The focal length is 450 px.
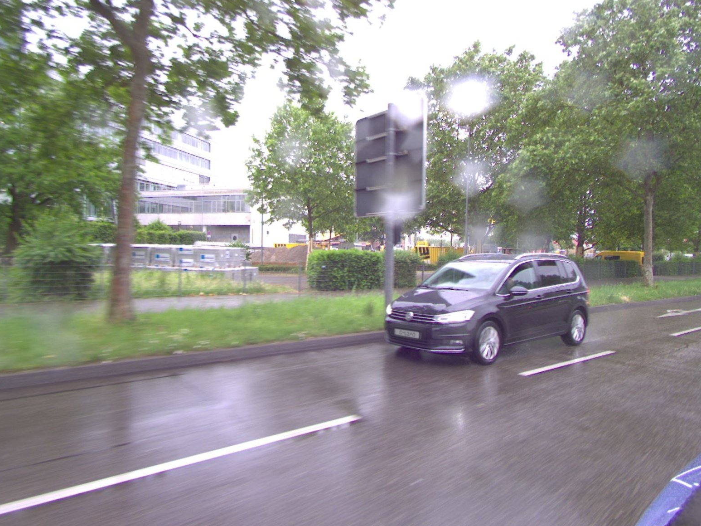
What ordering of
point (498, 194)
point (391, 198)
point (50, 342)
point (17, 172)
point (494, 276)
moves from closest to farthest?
point (50, 342) < point (494, 276) < point (391, 198) < point (17, 172) < point (498, 194)

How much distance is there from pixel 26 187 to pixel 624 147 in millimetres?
25863

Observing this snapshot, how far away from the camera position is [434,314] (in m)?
6.86

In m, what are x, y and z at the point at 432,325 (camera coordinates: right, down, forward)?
(1.22, 0.89, 6.76)

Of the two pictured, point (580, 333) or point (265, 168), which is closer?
point (580, 333)

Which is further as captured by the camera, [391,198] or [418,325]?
[391,198]

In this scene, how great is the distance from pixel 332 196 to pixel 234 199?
1455 inches

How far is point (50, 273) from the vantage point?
1330 cm

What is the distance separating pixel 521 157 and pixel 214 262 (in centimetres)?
1547

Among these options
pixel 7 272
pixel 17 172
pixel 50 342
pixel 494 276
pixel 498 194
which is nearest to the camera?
pixel 50 342

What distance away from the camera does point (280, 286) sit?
2162 centimetres

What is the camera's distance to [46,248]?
13280mm

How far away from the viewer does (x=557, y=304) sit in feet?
25.8

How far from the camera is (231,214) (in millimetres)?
67258

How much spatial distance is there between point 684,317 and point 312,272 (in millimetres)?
12970

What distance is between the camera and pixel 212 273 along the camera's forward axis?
64.4 ft

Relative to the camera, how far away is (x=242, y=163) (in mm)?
31410

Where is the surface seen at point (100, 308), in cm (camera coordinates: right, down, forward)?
(-431, 76, 754)

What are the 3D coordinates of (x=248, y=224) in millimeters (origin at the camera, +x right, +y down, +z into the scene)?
(-15644, -5626, 68098)

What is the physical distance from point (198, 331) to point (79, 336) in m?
1.86

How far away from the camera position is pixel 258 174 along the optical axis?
1269 inches

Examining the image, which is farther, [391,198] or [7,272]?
[7,272]

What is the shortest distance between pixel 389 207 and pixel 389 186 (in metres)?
0.54
